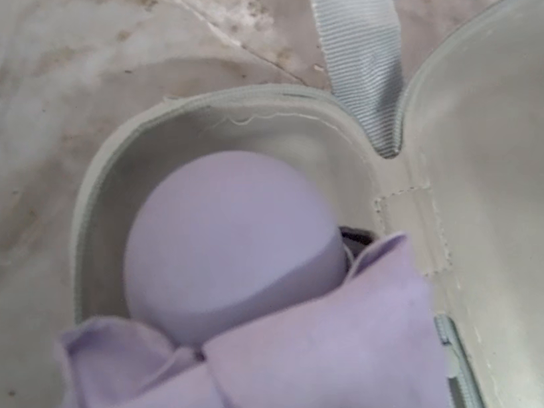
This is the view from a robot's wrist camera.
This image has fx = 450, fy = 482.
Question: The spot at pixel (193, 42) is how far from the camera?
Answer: 13.1 cm

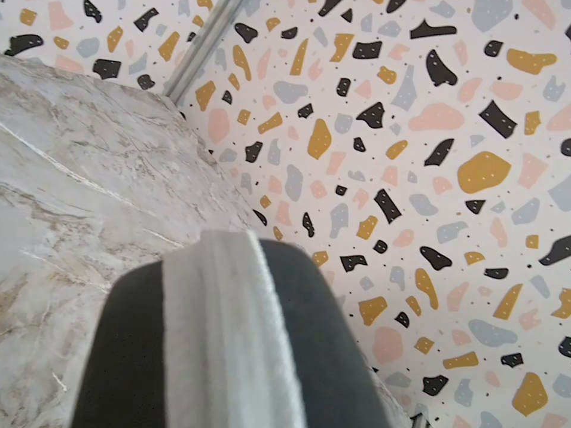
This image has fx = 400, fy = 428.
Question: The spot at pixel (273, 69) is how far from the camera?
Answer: 75.6 cm

